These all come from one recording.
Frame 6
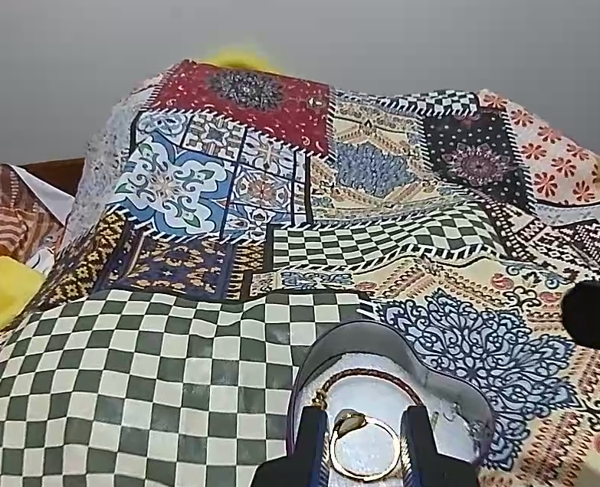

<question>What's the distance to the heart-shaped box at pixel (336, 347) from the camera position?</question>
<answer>0.8 ft.</answer>
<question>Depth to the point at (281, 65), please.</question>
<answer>4.4 ft.</answer>
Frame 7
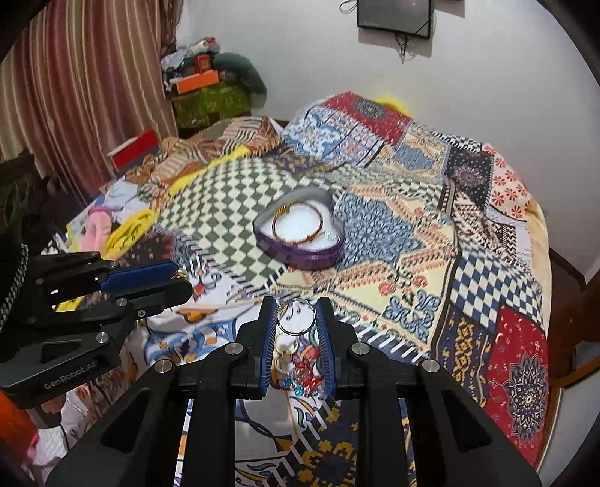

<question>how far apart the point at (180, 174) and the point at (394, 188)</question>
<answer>2.3 ft.</answer>
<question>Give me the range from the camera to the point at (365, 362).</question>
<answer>0.2 ft.</answer>
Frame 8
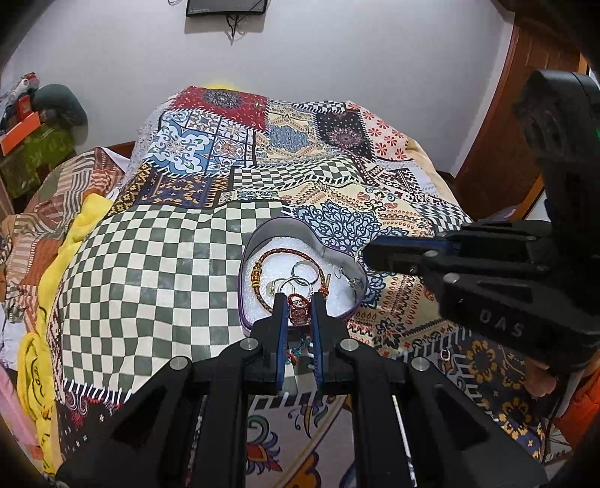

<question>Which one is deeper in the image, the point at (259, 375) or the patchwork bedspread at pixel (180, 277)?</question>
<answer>The patchwork bedspread at pixel (180, 277).</answer>
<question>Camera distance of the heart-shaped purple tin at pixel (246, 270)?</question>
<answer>0.5 ft.</answer>
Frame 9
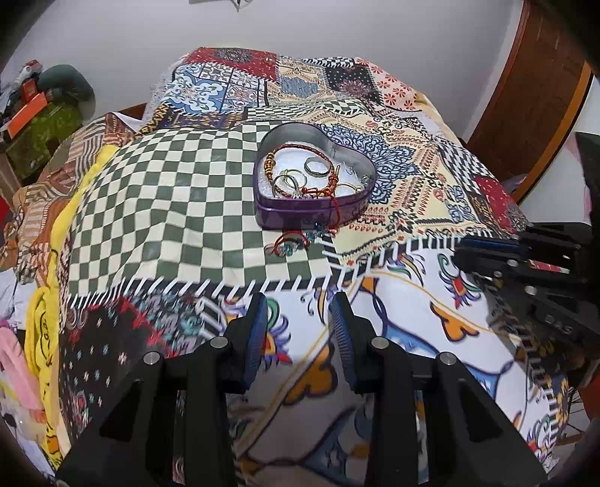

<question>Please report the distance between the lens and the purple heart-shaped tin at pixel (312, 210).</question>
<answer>0.5 ft.</answer>
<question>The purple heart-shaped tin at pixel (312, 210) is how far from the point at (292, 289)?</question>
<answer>0.2 ft.</answer>
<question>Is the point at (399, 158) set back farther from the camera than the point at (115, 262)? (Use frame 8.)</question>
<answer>Yes.</answer>
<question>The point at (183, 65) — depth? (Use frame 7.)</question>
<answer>3.5 ft.</answer>
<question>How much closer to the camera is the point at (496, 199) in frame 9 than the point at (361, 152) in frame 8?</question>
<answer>0.9 ft.</answer>
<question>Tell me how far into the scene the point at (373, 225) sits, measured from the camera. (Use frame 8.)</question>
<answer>0.9 ft.</answer>
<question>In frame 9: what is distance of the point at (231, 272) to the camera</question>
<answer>0.5 ft.</answer>
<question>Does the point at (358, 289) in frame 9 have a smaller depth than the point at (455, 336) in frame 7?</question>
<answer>Yes.</answer>
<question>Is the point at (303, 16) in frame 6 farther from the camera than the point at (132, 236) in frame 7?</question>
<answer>Yes.</answer>
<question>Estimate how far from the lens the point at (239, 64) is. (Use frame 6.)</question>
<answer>4.3 ft.</answer>
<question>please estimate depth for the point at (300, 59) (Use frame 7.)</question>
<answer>3.7 ft.</answer>
